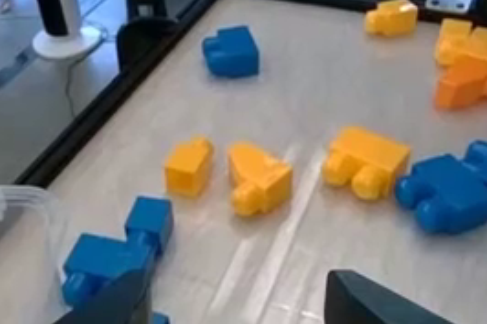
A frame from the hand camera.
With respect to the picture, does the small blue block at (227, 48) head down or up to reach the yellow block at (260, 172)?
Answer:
Down.
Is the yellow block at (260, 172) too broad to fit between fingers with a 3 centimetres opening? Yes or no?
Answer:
Yes.
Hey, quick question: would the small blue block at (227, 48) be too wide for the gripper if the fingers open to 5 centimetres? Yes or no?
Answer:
Yes.
